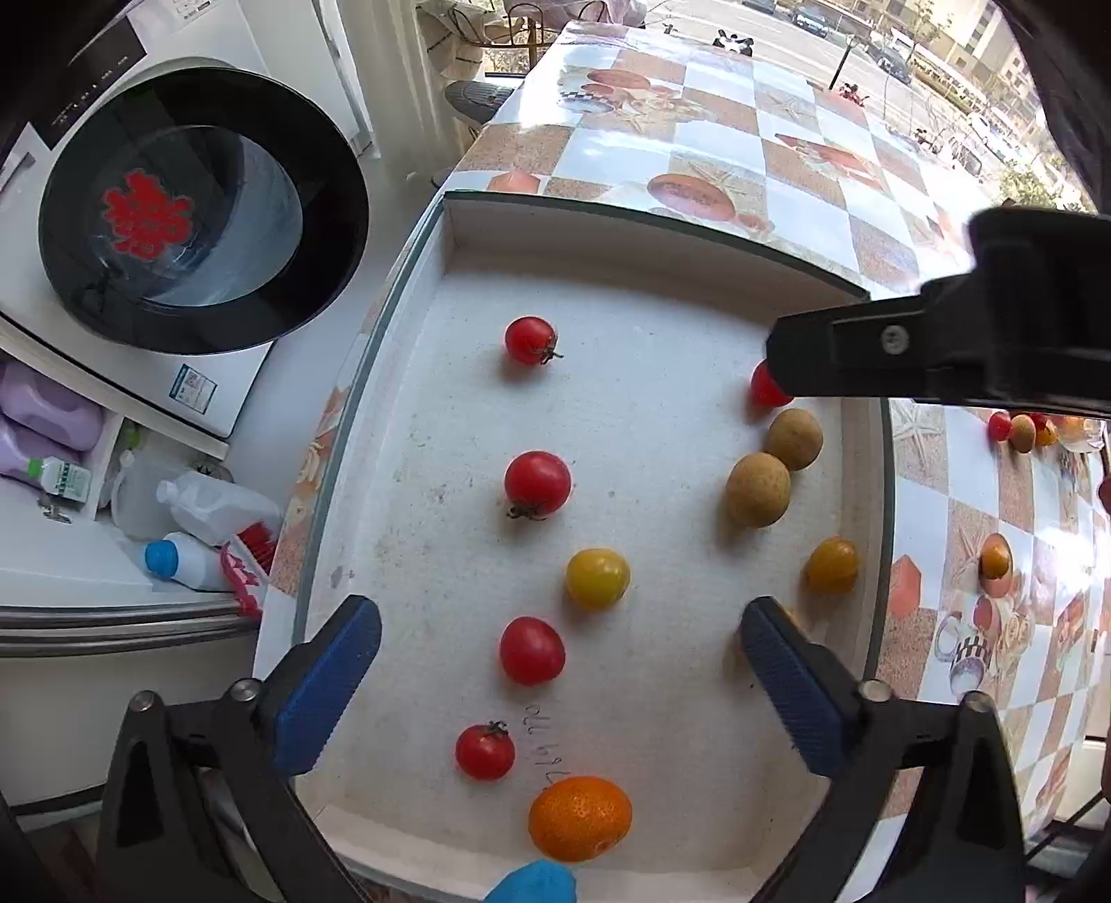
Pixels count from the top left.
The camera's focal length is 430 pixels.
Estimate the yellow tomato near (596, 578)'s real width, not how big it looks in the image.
22 millimeters
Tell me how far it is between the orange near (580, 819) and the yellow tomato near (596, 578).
85 millimeters
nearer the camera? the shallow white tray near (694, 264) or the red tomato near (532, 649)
The red tomato
